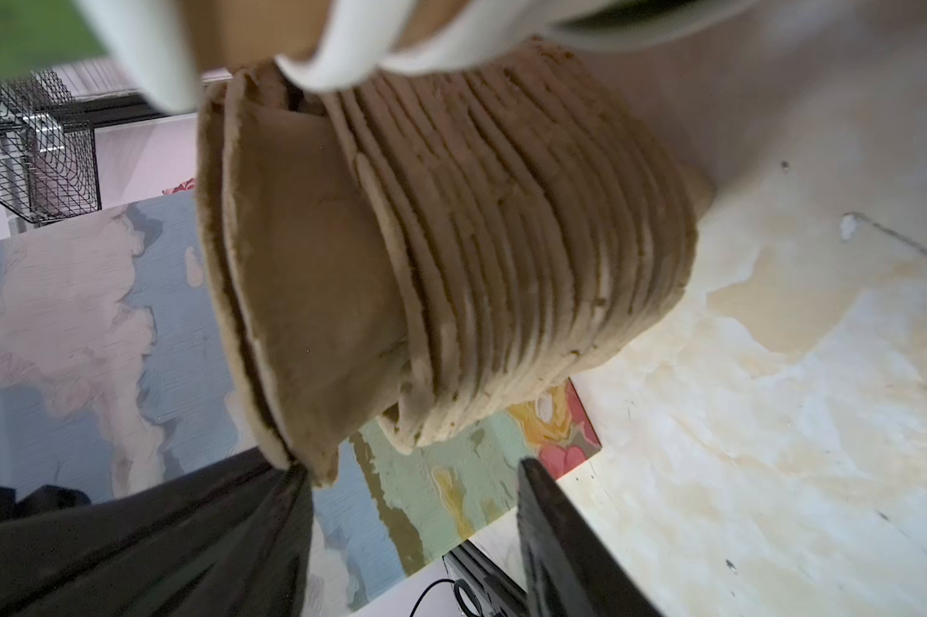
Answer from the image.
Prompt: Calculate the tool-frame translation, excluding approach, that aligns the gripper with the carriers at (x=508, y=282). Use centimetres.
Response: 2.0 centimetres right, 4.2 centimetres up

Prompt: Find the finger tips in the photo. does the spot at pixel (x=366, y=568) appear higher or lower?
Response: lower

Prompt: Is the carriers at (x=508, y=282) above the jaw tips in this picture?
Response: yes

